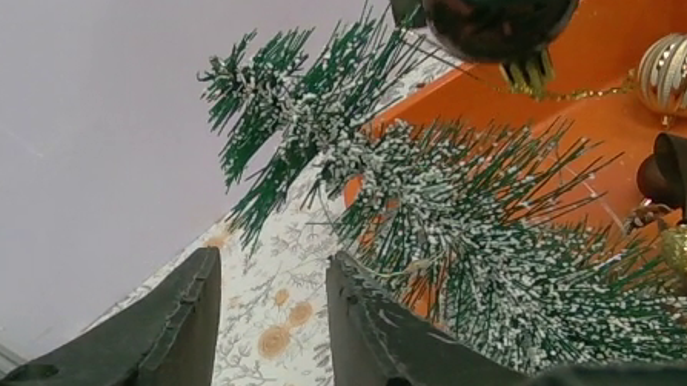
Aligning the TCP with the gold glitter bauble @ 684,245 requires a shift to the right.
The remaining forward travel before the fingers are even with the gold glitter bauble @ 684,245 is 0.3 inches.
